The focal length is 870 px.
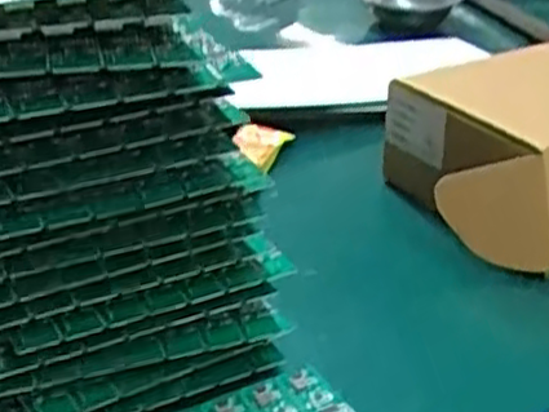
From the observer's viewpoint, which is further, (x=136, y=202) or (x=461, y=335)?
(x=461, y=335)

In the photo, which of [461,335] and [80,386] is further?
[461,335]

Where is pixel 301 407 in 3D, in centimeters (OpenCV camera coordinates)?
(1.4, 10.1, 43.6)

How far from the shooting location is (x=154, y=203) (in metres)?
0.404

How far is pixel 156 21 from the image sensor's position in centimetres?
38.3

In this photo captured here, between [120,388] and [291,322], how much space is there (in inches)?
4.44

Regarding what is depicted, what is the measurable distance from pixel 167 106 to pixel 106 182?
0.145ft

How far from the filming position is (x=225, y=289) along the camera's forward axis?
458 millimetres

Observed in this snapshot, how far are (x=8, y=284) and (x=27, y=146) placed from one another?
6.7 cm

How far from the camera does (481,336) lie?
0.563 m

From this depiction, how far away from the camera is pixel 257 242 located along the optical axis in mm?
462

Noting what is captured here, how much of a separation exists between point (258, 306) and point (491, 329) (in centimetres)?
17.9

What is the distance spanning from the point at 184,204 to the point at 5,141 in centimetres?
9.5

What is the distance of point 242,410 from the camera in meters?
0.434

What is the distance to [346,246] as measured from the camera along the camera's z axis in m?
0.621

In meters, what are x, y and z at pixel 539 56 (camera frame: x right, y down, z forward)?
(0.224, -0.127, 0.736)

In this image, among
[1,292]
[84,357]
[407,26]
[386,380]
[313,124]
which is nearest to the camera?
[1,292]

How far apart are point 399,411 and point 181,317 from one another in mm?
155

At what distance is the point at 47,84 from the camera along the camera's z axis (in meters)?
0.360

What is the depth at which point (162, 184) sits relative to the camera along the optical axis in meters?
0.407

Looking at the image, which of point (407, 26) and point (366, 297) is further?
point (407, 26)

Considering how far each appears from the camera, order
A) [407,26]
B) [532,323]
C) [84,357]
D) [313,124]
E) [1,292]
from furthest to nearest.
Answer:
[407,26] → [313,124] → [532,323] → [84,357] → [1,292]

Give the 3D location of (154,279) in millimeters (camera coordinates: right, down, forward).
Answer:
(-59, 36, 431)
